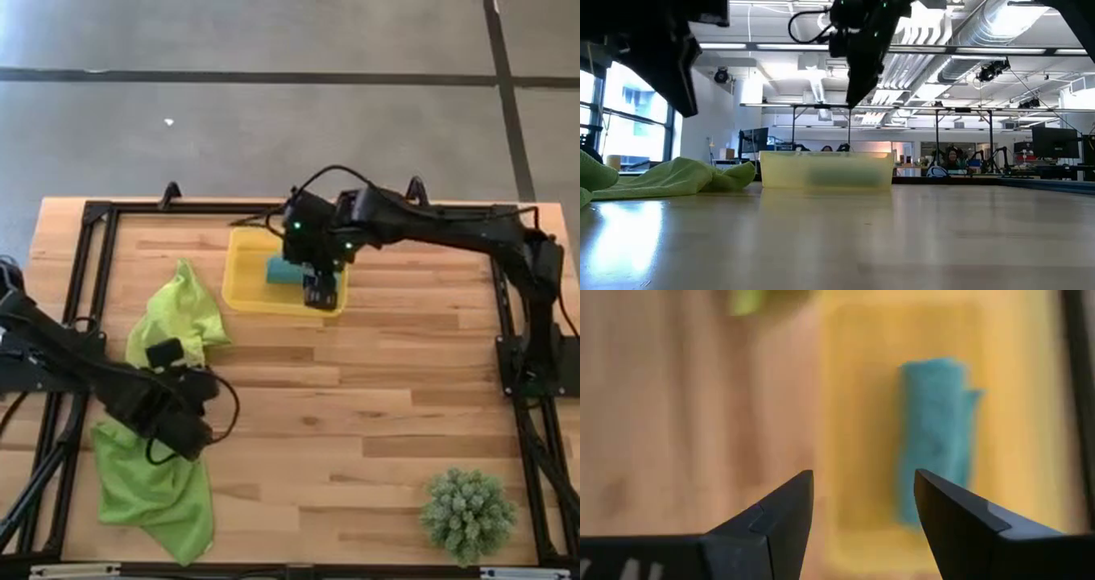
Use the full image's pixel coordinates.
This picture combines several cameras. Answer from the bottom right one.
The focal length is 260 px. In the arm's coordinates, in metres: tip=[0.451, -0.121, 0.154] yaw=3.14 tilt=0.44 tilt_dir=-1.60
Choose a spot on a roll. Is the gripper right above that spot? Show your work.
Roll: at (933, 435)
Going straight down, the gripper lands at: (848, 466)
Gap right in the image ≈ 0.074 m
Gap up in the image ≈ 0.029 m
Image right, in the arm's axes = (cos(yaw), sin(yaw)) = (cos(3.14), sin(3.14)) = (-1.000, 0.002)
Image up, in the arm's axes = (-sin(yaw), cos(yaw)) = (-0.002, -1.000)
Move = gap right × image right + gap up × image up = 0.074 × (-1.000, 0.002) + 0.029 × (-0.002, -1.000) = (-0.074, -0.029) m
Goal = tip + move = (0.451, -0.121) + (-0.074, -0.029) = (0.377, -0.150) m
Distance to move = √((-0.074)² + (-0.029)²) = 0.079 m
Lined up (within 0.02 m)? 0.079 ≥ 0.02, so no
